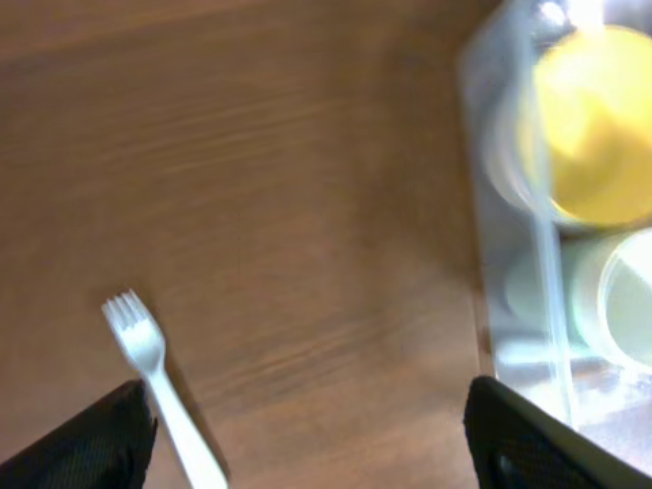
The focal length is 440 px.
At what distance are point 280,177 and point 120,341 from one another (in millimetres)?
159

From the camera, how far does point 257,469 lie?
317 millimetres

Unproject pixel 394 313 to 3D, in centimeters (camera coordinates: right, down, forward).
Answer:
(5.0, 5.1, 32.8)

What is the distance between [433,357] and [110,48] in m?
0.318

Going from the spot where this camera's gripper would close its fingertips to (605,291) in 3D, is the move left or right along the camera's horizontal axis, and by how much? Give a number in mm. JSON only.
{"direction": "right", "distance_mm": 149}

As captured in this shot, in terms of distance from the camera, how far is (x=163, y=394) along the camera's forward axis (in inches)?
11.86

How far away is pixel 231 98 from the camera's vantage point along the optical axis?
0.306 metres

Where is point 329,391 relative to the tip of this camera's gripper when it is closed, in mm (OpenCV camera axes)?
(6, 74, 227)

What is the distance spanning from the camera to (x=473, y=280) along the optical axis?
1.101 ft

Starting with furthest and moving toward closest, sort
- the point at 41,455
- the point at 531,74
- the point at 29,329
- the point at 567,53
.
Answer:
1. the point at 29,329
2. the point at 567,53
3. the point at 531,74
4. the point at 41,455

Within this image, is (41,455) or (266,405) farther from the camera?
(266,405)

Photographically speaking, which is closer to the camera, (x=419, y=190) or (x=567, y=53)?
(x=567, y=53)

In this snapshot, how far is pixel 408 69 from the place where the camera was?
0.323 metres

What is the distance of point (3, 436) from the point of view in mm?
291

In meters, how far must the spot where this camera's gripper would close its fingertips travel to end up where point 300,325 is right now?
0.225

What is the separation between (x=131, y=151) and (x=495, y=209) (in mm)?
252

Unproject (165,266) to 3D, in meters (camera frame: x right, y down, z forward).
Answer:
(-0.112, 0.016, 0.303)

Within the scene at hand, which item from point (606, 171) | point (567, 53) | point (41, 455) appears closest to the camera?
point (41, 455)

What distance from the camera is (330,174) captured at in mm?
318

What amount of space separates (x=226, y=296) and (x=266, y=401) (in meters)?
0.081

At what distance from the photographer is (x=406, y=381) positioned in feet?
1.085

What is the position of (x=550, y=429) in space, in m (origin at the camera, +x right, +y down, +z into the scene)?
(0.035, 0.029, 0.068)

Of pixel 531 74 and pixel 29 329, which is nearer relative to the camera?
pixel 531 74

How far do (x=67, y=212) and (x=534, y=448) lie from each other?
310 mm

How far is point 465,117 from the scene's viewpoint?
0.327 metres

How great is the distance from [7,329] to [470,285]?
0.329 meters

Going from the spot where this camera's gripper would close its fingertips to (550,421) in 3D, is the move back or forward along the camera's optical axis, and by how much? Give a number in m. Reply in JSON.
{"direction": "back", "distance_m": 0.023}
